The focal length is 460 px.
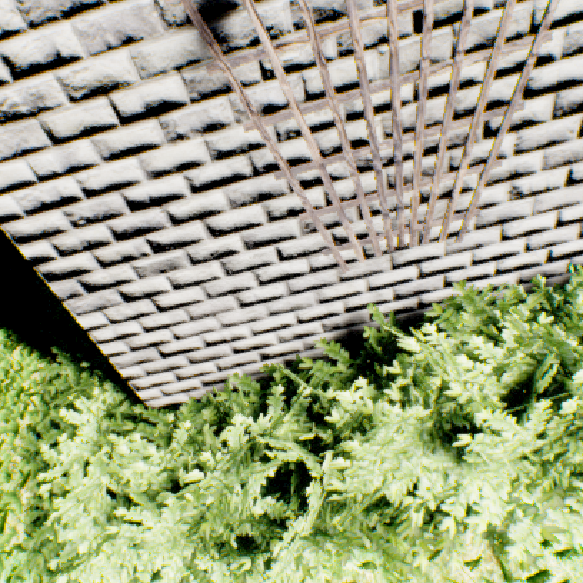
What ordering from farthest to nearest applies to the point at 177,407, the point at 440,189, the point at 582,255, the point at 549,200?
the point at 177,407
the point at 582,255
the point at 549,200
the point at 440,189

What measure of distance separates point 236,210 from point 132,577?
220cm

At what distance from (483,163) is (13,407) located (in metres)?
3.74

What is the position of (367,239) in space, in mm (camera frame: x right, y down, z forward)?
(333, -237, 2087)

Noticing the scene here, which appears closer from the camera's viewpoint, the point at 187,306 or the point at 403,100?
the point at 403,100

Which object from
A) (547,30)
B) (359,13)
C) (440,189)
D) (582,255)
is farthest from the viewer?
(582,255)

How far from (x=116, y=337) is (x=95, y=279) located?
0.42m

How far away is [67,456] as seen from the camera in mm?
2901

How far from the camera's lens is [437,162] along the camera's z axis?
72.8 inches

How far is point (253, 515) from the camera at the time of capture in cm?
235

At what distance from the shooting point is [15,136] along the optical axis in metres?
1.50

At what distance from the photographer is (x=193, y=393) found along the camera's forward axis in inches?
108

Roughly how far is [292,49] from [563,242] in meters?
1.66

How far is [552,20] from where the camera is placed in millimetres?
1573

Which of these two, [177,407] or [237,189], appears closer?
[237,189]

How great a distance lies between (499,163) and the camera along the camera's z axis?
6.30 ft

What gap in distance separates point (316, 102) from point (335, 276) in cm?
87

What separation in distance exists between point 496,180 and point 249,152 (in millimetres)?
1061

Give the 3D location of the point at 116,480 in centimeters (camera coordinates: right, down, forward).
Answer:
(-101, 109, 257)

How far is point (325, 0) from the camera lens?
140 cm

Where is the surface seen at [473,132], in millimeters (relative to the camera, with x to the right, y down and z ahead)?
(679, -605, 1784)

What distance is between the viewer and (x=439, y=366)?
2132mm

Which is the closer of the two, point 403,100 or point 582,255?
point 403,100
